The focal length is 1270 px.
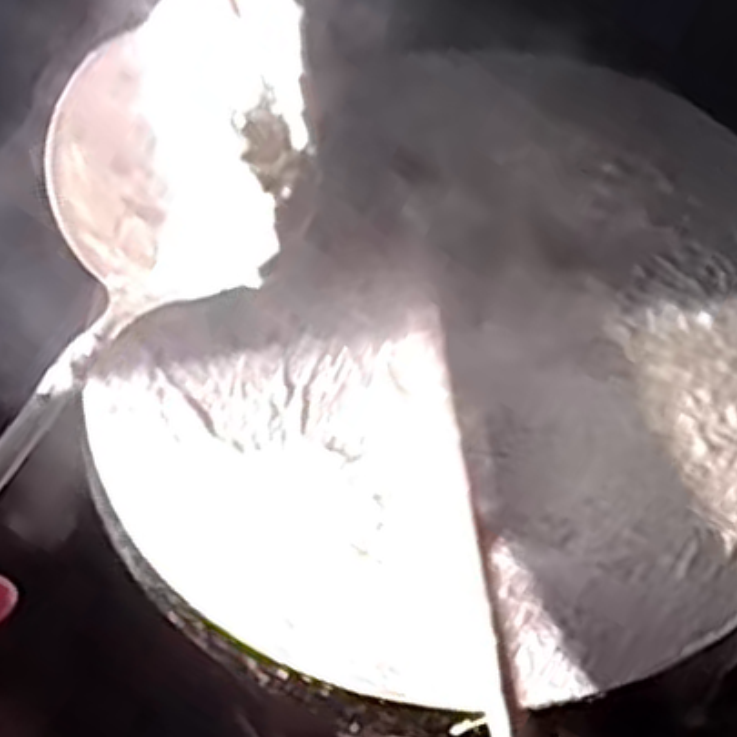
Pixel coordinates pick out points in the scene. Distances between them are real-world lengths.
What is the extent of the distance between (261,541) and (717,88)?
2.969 feet

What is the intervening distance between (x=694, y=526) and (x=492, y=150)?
251 mm

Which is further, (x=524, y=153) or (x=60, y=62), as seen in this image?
(x=524, y=153)

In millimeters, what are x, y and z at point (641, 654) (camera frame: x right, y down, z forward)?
(123, 129, 557)

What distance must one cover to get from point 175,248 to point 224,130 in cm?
5.7

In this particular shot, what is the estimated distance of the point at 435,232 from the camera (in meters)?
0.683

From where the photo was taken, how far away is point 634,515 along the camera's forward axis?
590 mm

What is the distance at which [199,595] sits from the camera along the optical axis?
0.589 m

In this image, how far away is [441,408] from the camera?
0.614 m

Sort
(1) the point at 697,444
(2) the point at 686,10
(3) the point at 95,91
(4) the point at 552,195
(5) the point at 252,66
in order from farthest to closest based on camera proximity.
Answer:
(2) the point at 686,10
(4) the point at 552,195
(1) the point at 697,444
(3) the point at 95,91
(5) the point at 252,66

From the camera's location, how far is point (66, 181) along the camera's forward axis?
1.611ft

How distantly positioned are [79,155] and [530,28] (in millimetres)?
824

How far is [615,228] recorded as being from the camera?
68.2cm

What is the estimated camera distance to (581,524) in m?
0.588

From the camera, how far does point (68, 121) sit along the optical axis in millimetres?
490

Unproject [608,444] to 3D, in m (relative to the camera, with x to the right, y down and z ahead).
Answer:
(0.117, 0.037, 0.609)

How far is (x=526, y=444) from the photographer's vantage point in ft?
1.993

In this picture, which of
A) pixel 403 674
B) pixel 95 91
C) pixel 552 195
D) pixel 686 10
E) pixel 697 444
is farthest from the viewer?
pixel 686 10

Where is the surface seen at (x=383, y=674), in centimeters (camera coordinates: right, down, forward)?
(0.6, 13.6, 55.6)

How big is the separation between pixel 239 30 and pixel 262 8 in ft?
0.041

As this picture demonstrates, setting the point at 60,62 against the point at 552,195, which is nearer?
the point at 60,62

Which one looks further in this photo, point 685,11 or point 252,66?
point 685,11

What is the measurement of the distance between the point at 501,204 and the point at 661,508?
0.642ft
